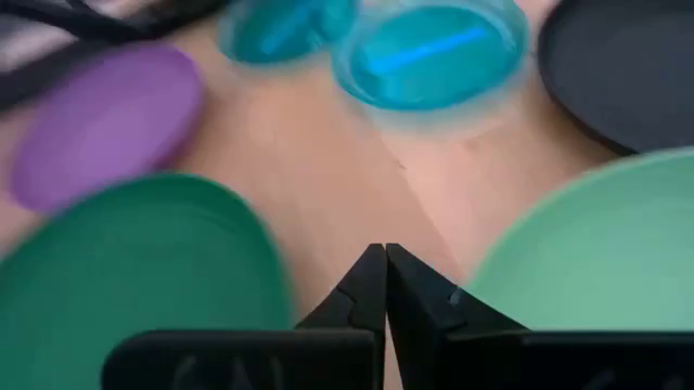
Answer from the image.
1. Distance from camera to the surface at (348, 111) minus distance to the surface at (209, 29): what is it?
approximately -11.9 centimeters
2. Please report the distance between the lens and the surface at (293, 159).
approximately 27.6 centimeters
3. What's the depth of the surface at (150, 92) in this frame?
approximately 35.6 centimeters
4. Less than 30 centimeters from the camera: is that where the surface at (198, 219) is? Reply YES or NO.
YES
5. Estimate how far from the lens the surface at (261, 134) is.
approximately 29.9 centimeters
